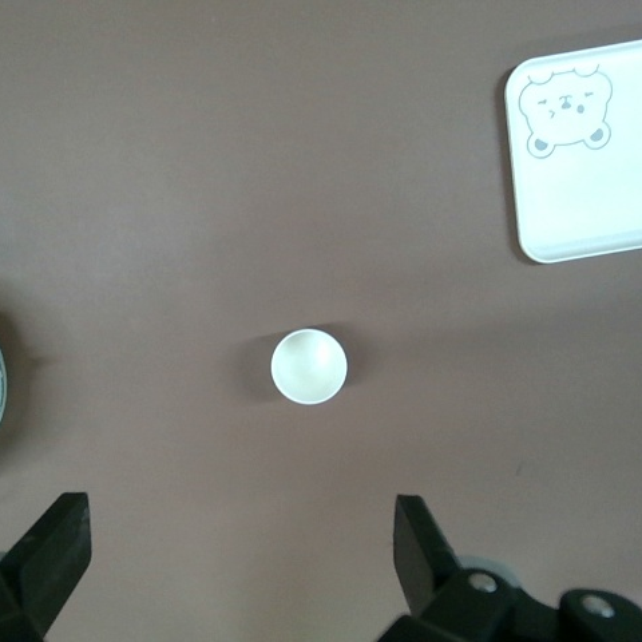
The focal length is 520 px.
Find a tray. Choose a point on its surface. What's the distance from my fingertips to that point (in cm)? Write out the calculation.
Where the fingertips would meet: at (241, 522), depth ~ 16.4 cm
Tray: at (605, 117), depth ~ 56.9 cm
Ahead = object depth - fingertip depth = 56.9 - 16.4 = 40.5 cm
Right of the fingertips ~ 37.7 cm
Down from the fingertips ~ -29.5 cm
Distance = sqrt(ahead**2 + right**2 + down**2) = sqrt(40.5**2 + 37.7**2 + (-29.5)**2) = 62.7 cm
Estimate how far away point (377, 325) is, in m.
0.605
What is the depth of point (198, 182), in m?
0.583
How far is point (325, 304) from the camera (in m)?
0.601
